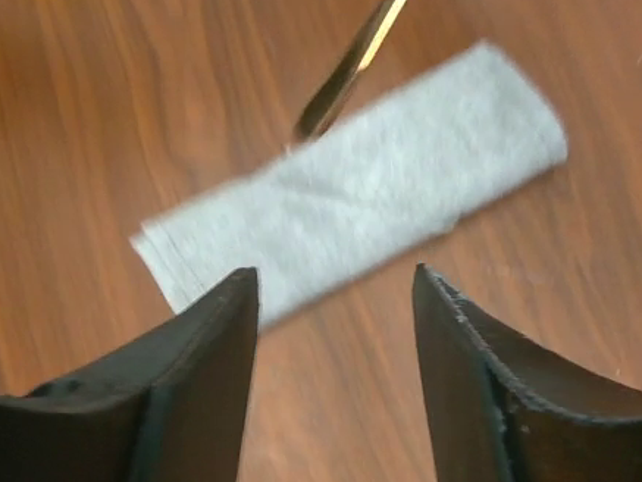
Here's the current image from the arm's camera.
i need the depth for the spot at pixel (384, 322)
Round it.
I'd estimate 35 cm.
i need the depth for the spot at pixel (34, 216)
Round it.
I'd estimate 39 cm.
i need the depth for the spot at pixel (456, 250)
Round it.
I'd estimate 35 cm.
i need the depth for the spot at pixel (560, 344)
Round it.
I'd estimate 34 cm.
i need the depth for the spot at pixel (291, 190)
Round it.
I'd estimate 35 cm.
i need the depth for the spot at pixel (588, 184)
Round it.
I'd estimate 35 cm.
